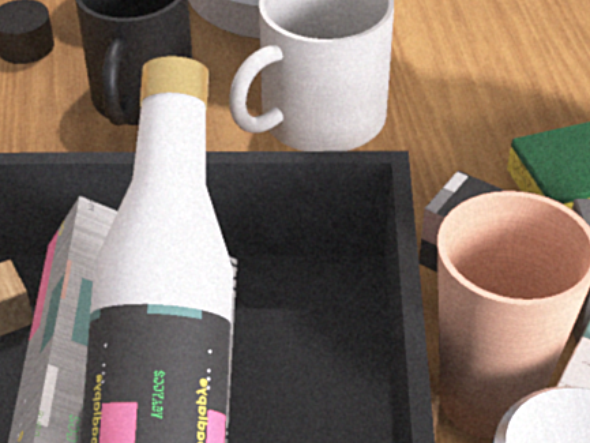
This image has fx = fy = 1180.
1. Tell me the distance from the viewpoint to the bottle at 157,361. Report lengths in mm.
~464 mm.
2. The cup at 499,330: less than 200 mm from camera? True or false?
False.
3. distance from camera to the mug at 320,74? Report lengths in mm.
~712 mm.
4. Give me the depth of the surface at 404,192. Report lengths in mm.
~621 mm.
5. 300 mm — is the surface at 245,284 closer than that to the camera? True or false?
False.
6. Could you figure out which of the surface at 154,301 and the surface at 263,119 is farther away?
The surface at 263,119.
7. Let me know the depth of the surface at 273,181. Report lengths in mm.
~648 mm.
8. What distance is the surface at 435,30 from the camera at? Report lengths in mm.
~847 mm.
